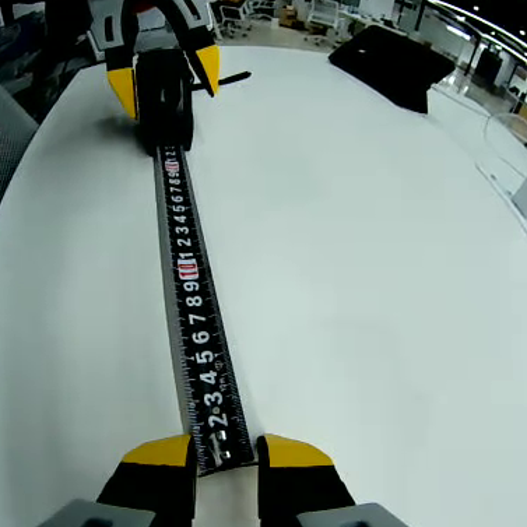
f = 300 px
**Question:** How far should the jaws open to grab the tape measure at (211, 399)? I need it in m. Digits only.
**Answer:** 0.026

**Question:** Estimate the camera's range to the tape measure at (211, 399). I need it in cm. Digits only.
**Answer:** 12.4

